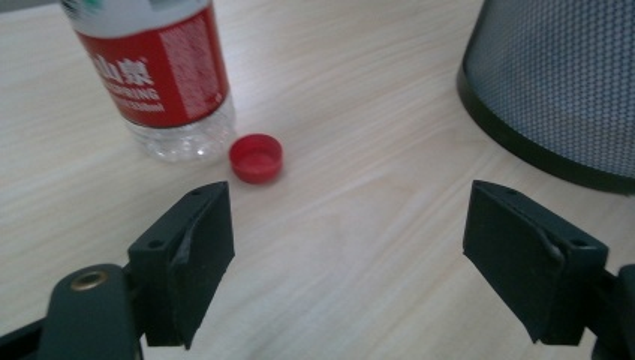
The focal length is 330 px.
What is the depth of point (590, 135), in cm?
19.2
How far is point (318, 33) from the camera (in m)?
0.32
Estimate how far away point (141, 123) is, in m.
0.17
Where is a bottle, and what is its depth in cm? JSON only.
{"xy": [149, 39], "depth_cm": 13.8}
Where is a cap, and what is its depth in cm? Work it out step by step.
Pixel: (256, 149)
Edge pixels: (229, 159), (282, 159)
Size in pixels = 282 - 229 = 53 px
Actual size ≈ 3.2 cm
Depth = focal length × actual size / size in pixels = 330 × 3.2 / 53 = 19.9 cm
